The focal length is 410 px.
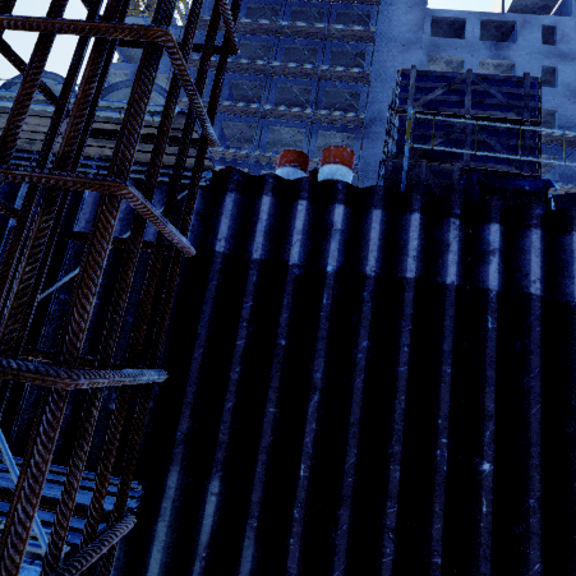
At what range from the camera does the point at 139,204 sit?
92cm

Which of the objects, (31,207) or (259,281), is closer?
(31,207)

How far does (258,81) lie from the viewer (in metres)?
33.0

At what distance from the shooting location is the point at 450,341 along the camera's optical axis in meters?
5.02

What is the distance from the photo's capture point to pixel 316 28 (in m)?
32.2

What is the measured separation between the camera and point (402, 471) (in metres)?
4.84

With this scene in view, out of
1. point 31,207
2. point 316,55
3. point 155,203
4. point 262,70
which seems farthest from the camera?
point 316,55

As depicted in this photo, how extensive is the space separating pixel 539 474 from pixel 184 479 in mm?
3995

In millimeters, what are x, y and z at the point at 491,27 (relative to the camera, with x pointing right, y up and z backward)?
(17607, 22702, -34064)

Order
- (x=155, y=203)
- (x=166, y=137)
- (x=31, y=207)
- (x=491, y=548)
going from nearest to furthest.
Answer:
(x=166, y=137) → (x=31, y=207) → (x=491, y=548) → (x=155, y=203)

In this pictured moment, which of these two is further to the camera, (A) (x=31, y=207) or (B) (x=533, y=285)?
(B) (x=533, y=285)

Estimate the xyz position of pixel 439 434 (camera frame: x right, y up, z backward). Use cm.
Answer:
(173, -165, -484)

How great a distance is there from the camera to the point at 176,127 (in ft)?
14.7

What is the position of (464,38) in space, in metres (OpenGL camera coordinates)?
(15.96, 22.68, -35.64)

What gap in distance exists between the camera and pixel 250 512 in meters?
4.81

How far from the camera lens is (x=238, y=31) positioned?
3361cm

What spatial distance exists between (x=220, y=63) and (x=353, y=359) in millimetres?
4160

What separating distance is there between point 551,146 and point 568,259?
3147 cm

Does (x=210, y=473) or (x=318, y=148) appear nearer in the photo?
(x=210, y=473)

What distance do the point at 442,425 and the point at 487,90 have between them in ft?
17.6

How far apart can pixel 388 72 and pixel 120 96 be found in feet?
103

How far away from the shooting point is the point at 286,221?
5.56 m

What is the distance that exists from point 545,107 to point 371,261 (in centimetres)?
3476
